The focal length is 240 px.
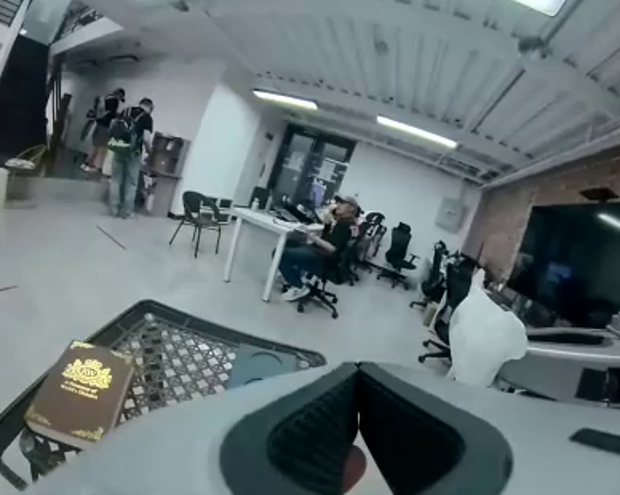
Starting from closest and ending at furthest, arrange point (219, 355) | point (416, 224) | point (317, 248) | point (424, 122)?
1. point (219, 355)
2. point (317, 248)
3. point (424, 122)
4. point (416, 224)

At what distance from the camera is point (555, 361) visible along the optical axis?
0.282 ft

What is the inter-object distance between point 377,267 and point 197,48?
5.187m

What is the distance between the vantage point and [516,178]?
2742mm

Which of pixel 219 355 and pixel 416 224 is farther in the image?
pixel 416 224

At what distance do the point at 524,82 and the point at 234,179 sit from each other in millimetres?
4828

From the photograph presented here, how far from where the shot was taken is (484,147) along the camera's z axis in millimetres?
2908

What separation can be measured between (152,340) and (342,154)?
4643 mm

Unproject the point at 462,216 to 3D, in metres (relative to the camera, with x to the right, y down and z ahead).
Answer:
(2.961, -0.623, 4.104)

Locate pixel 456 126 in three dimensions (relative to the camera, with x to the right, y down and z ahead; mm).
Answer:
(2206, -1911, 3072)

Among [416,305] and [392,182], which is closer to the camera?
[416,305]

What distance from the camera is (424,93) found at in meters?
2.651

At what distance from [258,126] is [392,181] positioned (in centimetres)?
295.3

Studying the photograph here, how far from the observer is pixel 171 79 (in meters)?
3.694

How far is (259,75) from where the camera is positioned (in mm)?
3964

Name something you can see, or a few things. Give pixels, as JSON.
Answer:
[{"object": "wire basket", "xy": [184, 360]}, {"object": "brown book", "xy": [82, 392]}]

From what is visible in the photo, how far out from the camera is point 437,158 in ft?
13.398

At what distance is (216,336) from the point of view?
71.2 centimetres
